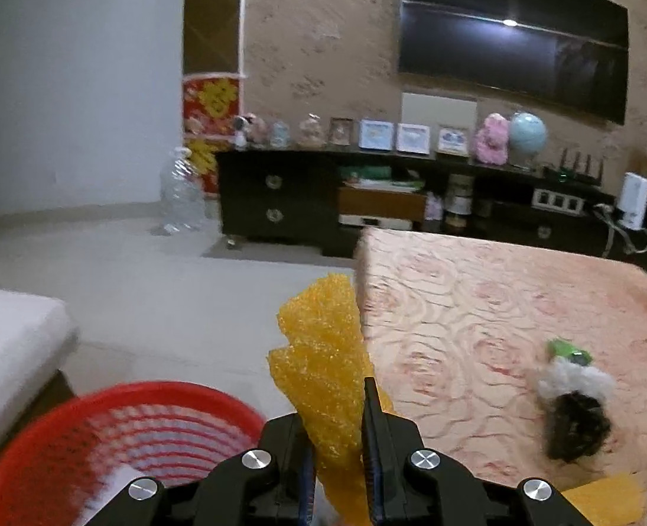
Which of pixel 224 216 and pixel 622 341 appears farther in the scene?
pixel 224 216

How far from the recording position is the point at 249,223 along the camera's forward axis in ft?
5.023

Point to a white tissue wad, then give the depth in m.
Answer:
(575,382), 0.266 m

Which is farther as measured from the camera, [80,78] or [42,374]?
[80,78]

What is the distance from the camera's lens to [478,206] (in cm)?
144.9

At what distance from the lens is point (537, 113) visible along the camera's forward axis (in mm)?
1519

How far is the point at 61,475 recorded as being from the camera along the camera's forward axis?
18.7 centimetres

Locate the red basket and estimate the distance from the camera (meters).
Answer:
(58, 459), 0.190 meters

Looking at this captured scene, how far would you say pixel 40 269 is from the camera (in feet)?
4.833

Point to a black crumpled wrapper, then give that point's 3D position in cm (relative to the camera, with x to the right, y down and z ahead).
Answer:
(575, 432), at (20.5, 13.2, 22.1)

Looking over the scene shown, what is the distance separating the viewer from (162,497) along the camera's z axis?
0.061m

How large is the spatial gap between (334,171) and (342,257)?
0.364 meters

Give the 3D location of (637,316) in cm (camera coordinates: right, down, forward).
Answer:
(52.2, 7.2, 43.8)

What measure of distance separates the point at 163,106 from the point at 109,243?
809 millimetres

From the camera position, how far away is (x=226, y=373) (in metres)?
0.907

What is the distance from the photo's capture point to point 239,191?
4.818 feet

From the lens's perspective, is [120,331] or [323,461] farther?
[120,331]

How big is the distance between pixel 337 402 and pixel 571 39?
6.634 feet

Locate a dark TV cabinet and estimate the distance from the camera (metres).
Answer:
[306,194], 1.463 metres

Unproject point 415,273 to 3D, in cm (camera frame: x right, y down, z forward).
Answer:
(13.9, 1.4, 54.4)

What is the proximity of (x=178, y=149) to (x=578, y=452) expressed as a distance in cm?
196.5

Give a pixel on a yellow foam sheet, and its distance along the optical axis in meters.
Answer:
[321,347], 0.102 meters
